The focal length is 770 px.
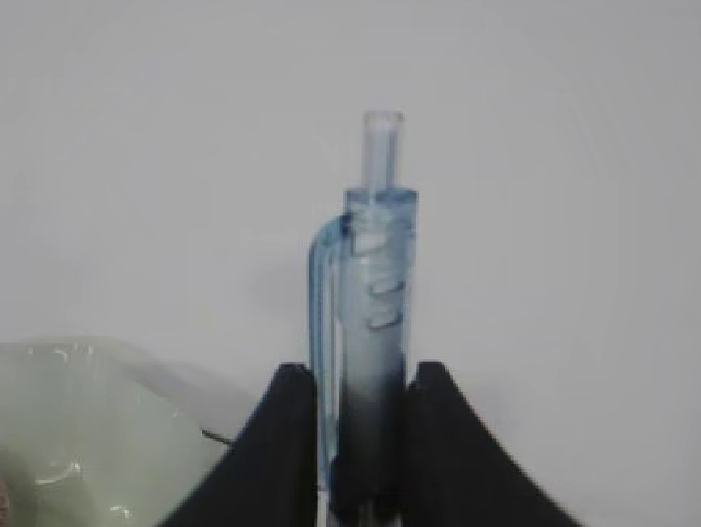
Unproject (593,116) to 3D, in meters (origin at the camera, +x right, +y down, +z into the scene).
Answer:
(0.184, -0.111, 0.576)

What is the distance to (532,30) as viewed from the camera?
2.124 feet

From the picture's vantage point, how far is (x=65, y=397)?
15.88 inches

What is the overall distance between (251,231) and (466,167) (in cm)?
16.0

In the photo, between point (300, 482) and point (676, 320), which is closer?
point (300, 482)

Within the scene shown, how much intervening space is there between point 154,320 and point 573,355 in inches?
9.90

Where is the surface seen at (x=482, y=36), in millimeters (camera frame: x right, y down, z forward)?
(112, -193, 646)

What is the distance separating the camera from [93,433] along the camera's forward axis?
1.321ft

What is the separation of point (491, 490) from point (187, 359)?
393 millimetres

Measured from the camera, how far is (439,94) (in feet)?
1.97

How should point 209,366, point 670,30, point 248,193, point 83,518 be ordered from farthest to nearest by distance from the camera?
point 670,30 → point 248,193 → point 209,366 → point 83,518

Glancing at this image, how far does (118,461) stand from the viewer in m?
0.40

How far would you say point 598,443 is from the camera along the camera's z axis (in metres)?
0.41

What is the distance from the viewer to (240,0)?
0.69m

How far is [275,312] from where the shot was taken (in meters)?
0.48

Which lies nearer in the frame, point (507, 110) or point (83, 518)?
point (83, 518)

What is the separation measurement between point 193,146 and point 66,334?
17.3cm

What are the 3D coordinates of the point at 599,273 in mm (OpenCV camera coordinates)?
(157, 6, 485)

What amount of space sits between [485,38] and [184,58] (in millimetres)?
255

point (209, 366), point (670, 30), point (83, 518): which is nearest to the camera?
point (83, 518)

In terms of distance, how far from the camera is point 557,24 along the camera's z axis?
653 millimetres

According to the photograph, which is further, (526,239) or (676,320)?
(526,239)

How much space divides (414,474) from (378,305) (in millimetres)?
24
